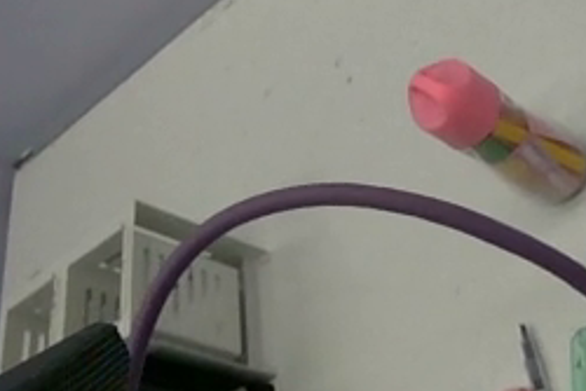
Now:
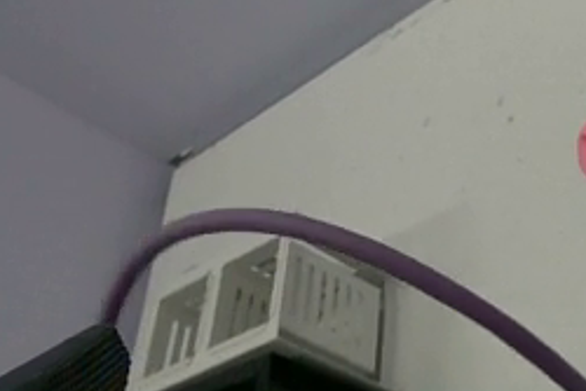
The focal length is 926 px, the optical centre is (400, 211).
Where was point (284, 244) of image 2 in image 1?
[129, 236]
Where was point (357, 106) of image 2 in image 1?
[195, 85]
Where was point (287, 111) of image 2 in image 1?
[124, 98]
